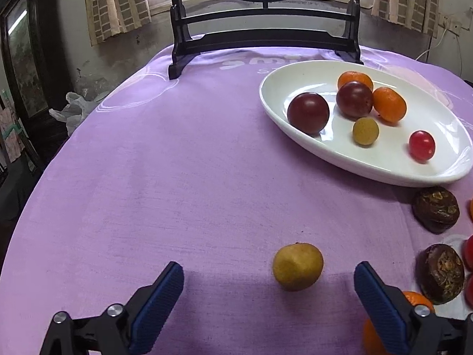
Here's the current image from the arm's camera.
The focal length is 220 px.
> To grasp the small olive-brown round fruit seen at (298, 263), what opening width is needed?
roughly 28 millimeters
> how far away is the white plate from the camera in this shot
roughly 178 millimeters
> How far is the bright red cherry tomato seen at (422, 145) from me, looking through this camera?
roughly 167 millimeters
